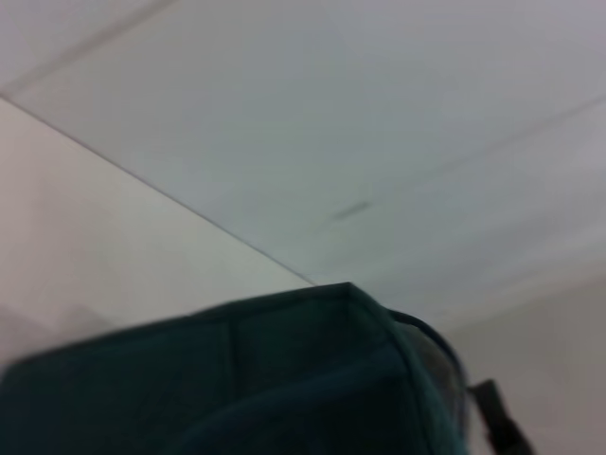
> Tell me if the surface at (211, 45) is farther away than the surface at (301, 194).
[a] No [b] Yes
a
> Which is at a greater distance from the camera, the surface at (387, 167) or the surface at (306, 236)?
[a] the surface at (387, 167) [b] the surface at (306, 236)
b
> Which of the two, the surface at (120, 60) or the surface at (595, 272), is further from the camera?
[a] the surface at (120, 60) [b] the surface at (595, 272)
b
